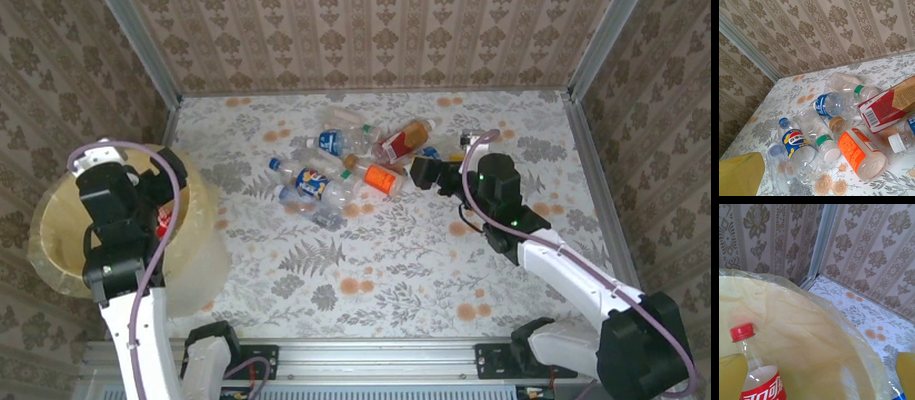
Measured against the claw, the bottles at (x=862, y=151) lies right.
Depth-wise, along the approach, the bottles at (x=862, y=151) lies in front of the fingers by 13 cm.
